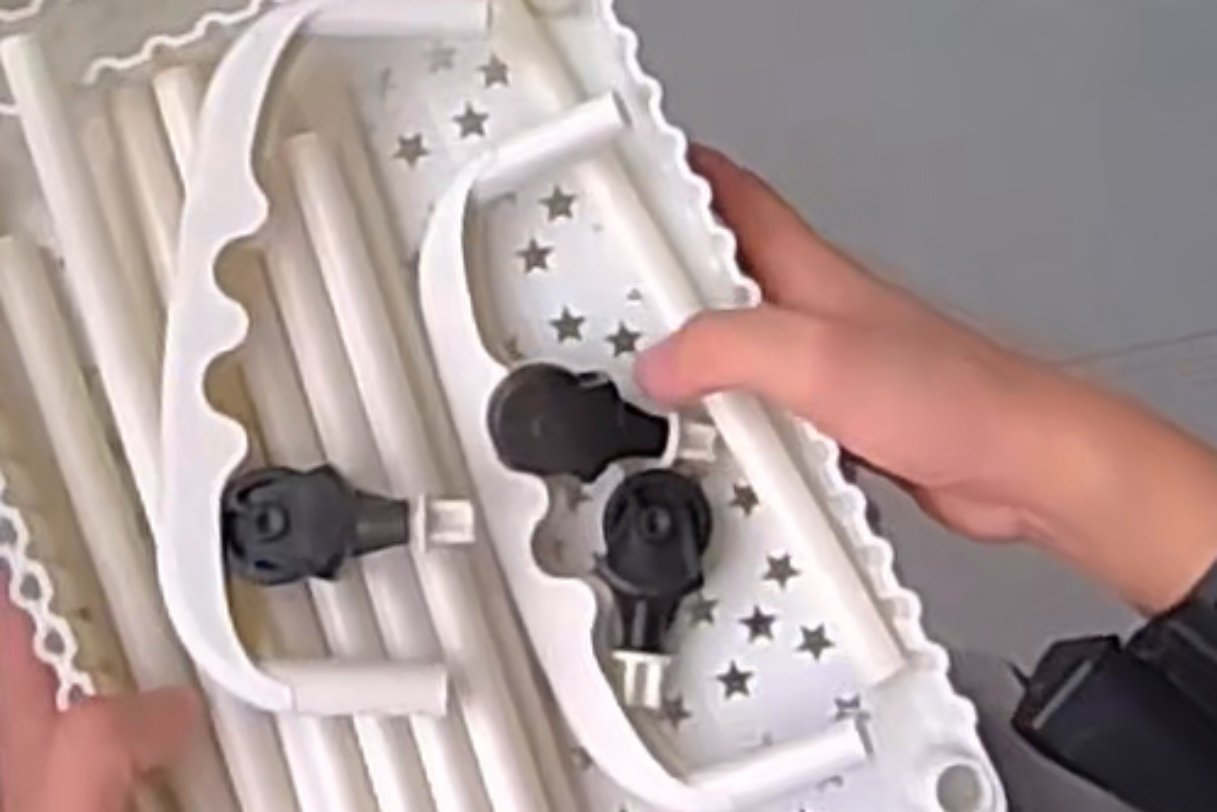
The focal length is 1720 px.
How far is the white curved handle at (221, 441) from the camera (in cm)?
43.4
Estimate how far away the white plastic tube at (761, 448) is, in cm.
46.7
